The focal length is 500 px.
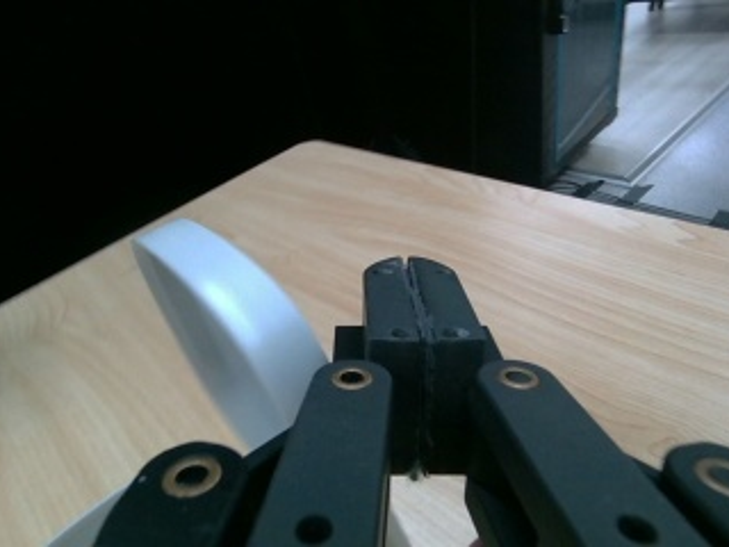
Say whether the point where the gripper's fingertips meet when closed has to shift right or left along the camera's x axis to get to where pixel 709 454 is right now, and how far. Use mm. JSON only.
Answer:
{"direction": "right", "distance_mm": 32}

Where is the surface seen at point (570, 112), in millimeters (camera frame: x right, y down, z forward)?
(623, -486, 1489)

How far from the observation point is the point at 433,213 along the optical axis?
0.436m

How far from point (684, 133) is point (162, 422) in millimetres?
1824

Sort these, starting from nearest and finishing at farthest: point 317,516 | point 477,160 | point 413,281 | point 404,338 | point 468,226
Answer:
1. point 317,516
2. point 404,338
3. point 413,281
4. point 468,226
5. point 477,160

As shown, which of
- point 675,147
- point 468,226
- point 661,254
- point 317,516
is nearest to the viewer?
point 317,516

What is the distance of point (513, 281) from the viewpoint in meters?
0.341

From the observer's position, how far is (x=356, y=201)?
485 mm

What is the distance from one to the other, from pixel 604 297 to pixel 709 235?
0.314 ft

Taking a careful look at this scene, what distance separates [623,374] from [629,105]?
6.306 feet

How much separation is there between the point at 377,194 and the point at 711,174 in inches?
52.64

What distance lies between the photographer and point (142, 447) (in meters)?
0.300

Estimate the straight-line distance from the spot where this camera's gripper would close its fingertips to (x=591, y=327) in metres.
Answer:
0.220

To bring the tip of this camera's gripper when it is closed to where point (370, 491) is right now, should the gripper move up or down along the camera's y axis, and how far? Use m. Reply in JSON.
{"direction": "down", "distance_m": 0.016}

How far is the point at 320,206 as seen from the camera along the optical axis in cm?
49.7

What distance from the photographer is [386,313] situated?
88 millimetres

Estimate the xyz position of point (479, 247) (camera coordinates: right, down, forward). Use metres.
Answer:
(0.088, -0.020, 0.380)

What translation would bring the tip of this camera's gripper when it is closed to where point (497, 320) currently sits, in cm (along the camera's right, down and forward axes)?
(7.5, 2.3, 20.1)

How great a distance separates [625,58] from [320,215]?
2347mm

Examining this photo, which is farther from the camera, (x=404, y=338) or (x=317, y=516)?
(x=404, y=338)

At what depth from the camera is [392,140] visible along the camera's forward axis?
1.396 m

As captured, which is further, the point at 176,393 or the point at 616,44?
the point at 616,44

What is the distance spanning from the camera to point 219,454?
60mm

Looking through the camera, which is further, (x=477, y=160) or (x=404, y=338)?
(x=477, y=160)

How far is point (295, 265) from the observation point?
1.385 feet

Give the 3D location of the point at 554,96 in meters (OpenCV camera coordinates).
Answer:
(0.521, -0.484, 1.350)

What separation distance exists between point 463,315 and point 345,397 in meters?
0.029
